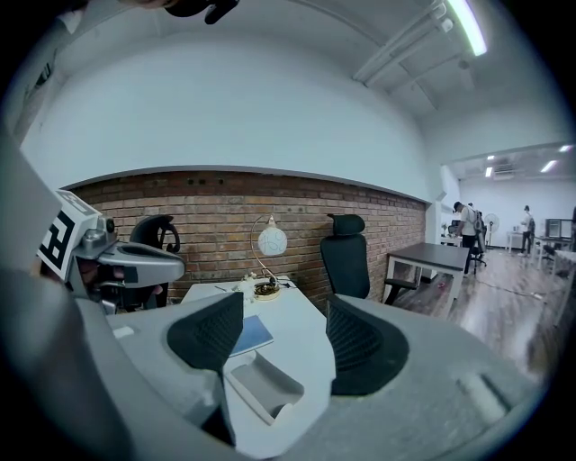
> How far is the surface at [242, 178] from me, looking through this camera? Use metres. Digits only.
0.817
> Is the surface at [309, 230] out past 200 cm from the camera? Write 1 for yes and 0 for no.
0
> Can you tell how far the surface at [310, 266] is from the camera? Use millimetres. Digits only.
999
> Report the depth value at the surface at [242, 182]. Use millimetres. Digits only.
819
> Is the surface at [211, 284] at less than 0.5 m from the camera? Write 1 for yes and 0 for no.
0
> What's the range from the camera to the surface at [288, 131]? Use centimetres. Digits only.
75.9
